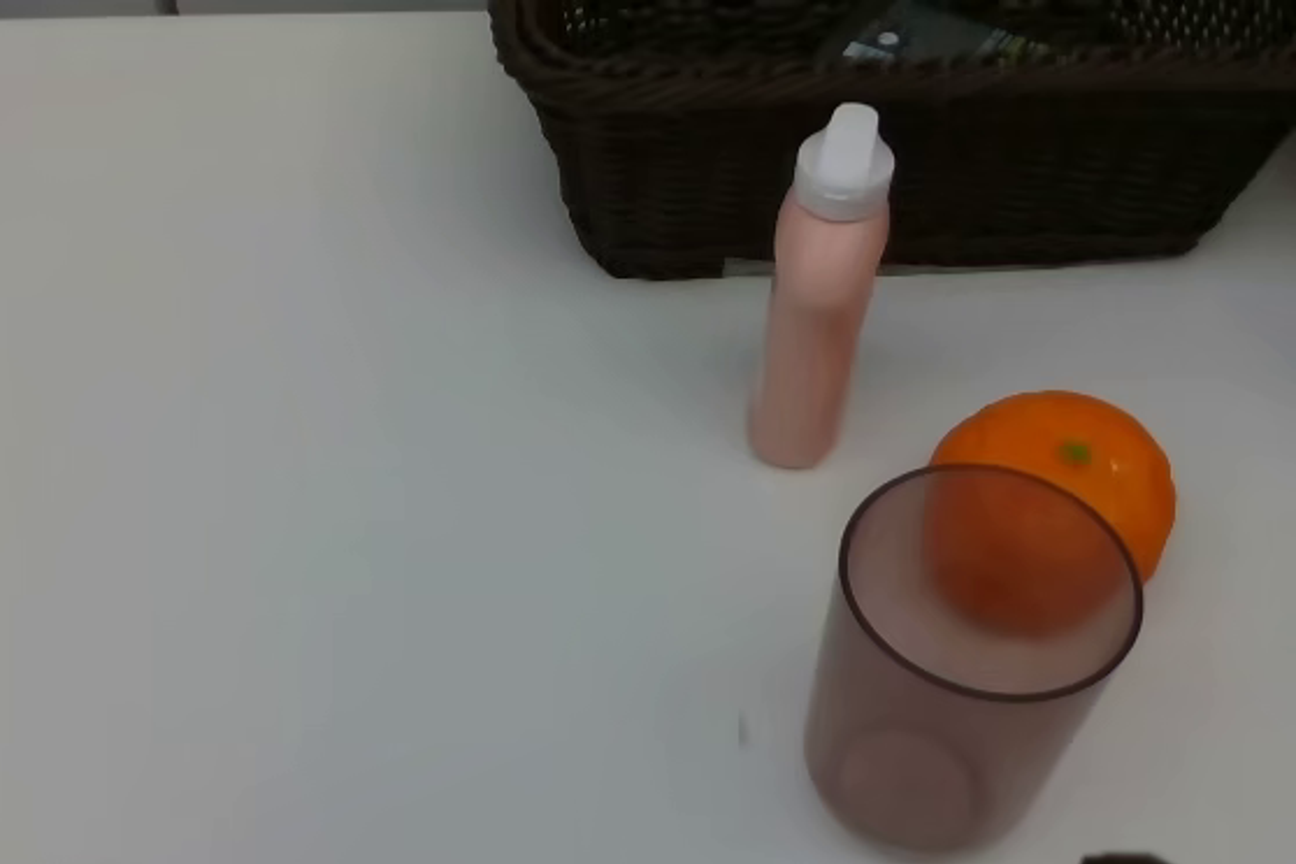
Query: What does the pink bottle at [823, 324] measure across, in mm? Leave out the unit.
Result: 30
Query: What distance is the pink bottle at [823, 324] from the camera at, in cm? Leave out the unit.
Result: 43.5
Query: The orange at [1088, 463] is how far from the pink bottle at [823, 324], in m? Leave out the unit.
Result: 0.088
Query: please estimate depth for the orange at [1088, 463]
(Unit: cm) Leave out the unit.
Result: 41.8
